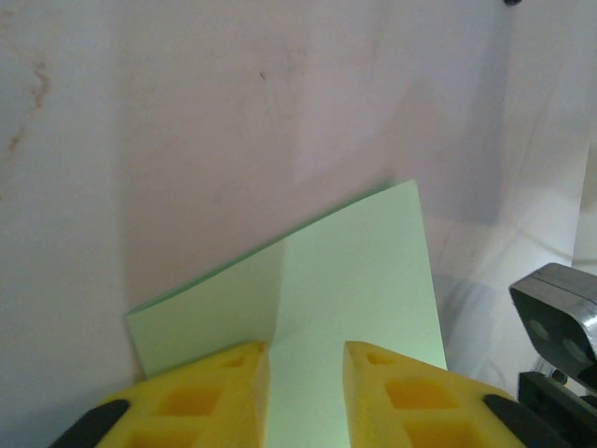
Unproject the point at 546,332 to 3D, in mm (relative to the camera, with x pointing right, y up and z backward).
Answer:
(109, -48, -161)

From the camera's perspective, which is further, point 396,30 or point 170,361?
point 396,30

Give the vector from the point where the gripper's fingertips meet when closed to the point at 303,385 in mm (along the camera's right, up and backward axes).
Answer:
(0, -15, -20)

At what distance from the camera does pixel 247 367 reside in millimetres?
77

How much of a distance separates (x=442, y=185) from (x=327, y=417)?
0.107 m

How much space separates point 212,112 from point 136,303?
0.137 feet

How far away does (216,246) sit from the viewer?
3.27 inches

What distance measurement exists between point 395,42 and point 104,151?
99 mm

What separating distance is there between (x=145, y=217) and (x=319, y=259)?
2.14 inches

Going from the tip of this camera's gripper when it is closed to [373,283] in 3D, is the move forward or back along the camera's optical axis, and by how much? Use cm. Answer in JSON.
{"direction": "forward", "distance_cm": 3.9}

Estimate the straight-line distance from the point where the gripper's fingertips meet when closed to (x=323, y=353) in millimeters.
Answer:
26

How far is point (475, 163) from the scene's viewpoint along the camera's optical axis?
0.189m

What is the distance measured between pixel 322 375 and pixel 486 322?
0.606 feet

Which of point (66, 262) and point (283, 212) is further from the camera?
point (283, 212)

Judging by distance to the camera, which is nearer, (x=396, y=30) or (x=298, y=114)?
(x=298, y=114)

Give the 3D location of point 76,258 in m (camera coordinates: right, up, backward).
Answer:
(-0.039, -0.006, -0.063)

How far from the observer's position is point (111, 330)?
2.73 inches

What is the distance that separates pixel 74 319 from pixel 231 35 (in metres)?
0.064

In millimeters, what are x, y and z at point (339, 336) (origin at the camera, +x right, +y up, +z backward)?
(13, -38, -123)

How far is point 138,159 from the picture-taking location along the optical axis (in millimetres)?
68

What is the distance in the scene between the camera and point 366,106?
0.375ft

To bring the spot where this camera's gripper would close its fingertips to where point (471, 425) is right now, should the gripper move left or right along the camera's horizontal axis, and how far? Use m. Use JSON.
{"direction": "right", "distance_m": 0.026}

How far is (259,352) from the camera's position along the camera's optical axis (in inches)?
3.39

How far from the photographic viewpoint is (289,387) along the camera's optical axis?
0.358 feet

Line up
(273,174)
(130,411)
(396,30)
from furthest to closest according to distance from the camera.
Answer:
1. (396,30)
2. (273,174)
3. (130,411)

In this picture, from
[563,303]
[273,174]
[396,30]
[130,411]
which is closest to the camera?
[130,411]

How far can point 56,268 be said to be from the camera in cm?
6.1
